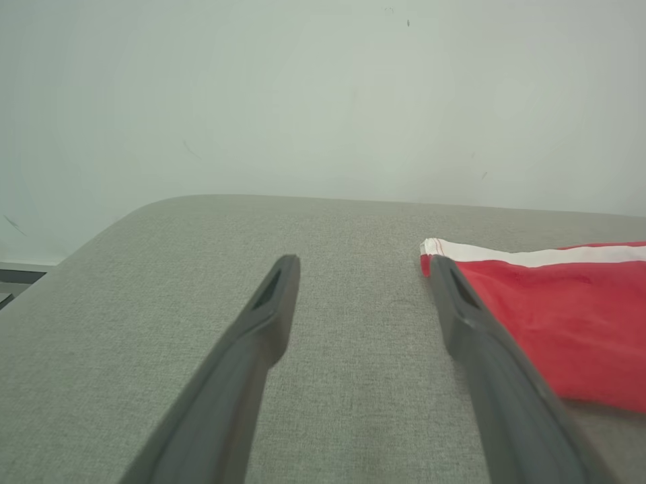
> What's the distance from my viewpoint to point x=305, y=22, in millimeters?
555mm
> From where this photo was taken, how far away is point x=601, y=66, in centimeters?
52.6cm
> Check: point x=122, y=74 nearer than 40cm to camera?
no
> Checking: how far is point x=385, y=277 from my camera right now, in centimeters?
30.6cm
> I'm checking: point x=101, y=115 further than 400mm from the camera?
yes
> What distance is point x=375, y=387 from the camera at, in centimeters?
21.4cm
